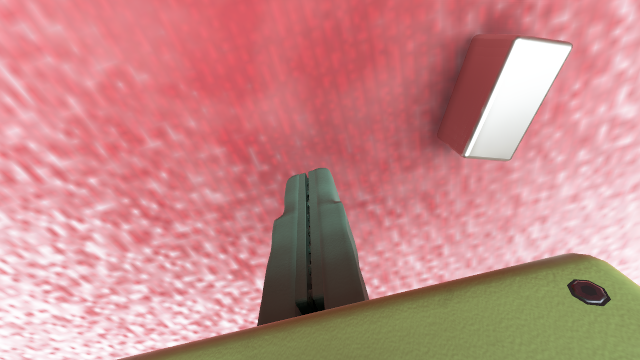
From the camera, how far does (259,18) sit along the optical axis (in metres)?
0.126

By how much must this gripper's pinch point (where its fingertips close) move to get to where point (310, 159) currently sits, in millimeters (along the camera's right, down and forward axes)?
(-2, -9, 22)

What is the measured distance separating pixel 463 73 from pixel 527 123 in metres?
0.042

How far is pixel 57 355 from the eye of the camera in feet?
0.882

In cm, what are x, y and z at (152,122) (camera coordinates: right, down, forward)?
(-10.0, -3.4, 14.9)

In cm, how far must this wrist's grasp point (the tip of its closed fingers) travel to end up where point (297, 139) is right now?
2.8

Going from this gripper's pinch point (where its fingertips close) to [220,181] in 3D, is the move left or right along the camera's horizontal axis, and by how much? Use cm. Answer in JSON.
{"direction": "left", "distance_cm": 6.4}

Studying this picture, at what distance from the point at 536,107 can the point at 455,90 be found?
39mm

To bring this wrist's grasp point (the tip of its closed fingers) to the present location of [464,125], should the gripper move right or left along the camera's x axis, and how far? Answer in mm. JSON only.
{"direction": "right", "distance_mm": 83}

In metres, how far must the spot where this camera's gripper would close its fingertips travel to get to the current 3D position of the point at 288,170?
0.031

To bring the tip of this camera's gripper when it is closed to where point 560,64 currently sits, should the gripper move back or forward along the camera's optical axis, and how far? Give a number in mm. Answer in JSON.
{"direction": "back", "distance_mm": 32}

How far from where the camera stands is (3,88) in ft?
0.444

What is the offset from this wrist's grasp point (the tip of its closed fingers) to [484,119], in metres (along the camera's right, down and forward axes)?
(0.087, -0.026, -0.021)

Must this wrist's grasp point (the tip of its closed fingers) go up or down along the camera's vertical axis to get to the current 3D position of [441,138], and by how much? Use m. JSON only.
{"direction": "up", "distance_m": 0.021}

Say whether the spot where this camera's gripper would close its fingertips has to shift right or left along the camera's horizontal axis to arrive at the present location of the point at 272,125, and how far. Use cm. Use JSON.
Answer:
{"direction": "left", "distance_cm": 2.5}

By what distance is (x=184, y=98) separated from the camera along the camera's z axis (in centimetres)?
14.4

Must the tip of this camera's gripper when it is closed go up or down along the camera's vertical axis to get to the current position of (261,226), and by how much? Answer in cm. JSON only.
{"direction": "down", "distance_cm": 4.1}

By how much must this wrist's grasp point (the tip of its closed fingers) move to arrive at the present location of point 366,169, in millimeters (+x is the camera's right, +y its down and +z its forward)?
(37, -3, 29)

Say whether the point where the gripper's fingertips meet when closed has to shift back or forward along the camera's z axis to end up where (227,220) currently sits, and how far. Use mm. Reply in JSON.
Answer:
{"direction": "forward", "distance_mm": 44}

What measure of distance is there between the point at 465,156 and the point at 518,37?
0.057 m
